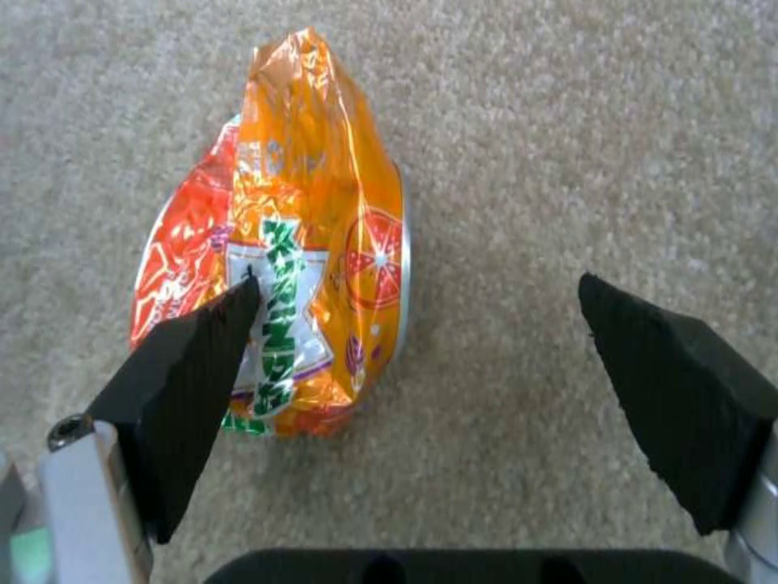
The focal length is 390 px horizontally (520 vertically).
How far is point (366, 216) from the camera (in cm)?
11.4
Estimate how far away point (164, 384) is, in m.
0.07
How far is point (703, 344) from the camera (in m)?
0.08
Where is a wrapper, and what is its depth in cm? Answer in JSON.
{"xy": [317, 242], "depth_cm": 11.2}
